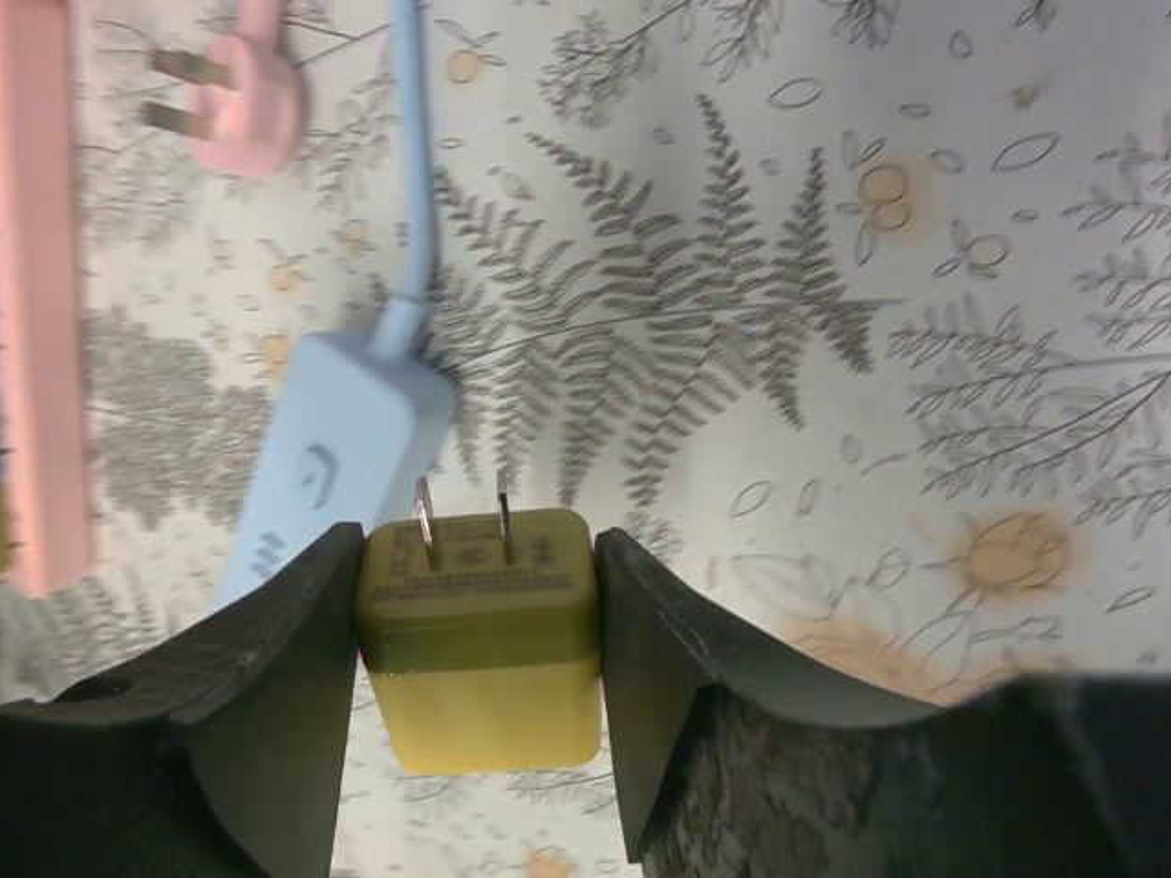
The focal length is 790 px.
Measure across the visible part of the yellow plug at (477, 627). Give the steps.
Physical span ~ 4.7 cm
Edges: (472, 516), (484, 770)
Span in the image = sqrt((484 - 472)**2 + (770 - 516)**2) = 254 px
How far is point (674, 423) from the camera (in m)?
0.199
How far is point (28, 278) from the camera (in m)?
0.281
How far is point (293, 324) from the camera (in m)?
0.254
